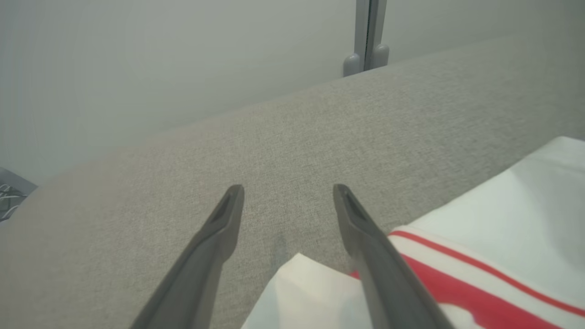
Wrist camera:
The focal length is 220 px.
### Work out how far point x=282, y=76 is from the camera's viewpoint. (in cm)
52.7

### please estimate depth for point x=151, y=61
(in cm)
43.6

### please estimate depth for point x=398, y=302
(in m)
0.056

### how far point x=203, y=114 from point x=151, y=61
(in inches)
6.0

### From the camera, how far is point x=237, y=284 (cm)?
14.2

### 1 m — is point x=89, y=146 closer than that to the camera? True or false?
true

